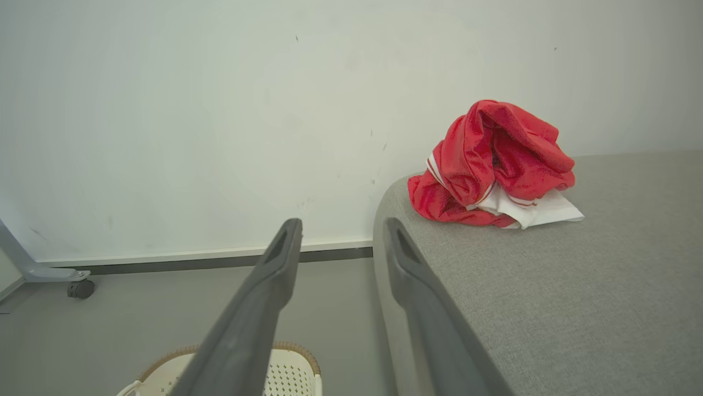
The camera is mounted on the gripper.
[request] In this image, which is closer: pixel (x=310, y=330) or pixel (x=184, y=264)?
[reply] Pixel (x=310, y=330)
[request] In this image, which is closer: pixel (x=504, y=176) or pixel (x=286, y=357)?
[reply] Pixel (x=504, y=176)
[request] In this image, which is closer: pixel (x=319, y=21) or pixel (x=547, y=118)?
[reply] Pixel (x=319, y=21)
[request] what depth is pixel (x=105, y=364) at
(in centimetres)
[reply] 59 cm
